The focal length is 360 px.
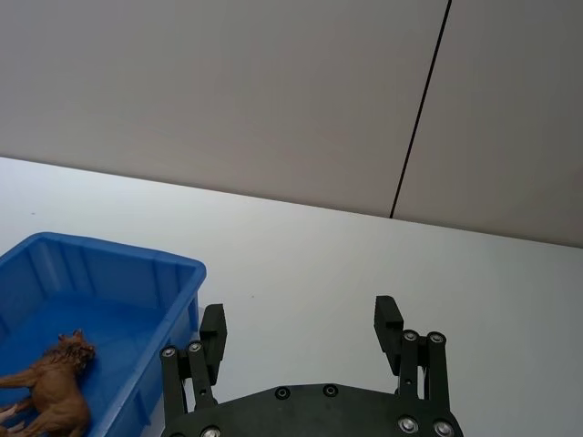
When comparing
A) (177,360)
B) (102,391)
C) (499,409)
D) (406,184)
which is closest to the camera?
(177,360)

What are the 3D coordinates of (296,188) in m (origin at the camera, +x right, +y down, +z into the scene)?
(0.011, -0.048, 0.574)

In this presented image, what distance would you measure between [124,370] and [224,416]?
0.821 ft

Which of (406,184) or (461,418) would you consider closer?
(461,418)

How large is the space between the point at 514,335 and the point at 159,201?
1.618 ft

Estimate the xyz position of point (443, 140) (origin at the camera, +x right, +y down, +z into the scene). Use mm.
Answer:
(212, -108, 495)

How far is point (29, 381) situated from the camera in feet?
0.864

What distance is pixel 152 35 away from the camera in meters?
0.487

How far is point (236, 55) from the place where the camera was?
0.481 metres

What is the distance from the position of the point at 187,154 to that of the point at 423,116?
35.8cm

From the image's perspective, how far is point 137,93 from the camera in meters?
0.534

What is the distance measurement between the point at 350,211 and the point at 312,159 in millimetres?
106

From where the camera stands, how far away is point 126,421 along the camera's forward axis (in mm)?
239

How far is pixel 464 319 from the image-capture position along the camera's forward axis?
1.318 ft

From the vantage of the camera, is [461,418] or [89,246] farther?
[89,246]

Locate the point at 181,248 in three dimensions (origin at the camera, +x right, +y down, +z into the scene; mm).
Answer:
(-139, 38, 463)

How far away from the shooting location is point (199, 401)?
0.124 m

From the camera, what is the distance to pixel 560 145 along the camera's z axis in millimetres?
470

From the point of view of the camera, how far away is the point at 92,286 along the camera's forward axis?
365 mm

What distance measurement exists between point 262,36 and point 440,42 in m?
0.222

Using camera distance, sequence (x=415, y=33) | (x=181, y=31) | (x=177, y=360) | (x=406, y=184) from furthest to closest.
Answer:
(x=406, y=184), (x=181, y=31), (x=415, y=33), (x=177, y=360)

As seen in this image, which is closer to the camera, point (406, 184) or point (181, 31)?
point (181, 31)

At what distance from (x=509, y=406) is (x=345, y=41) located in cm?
43.2
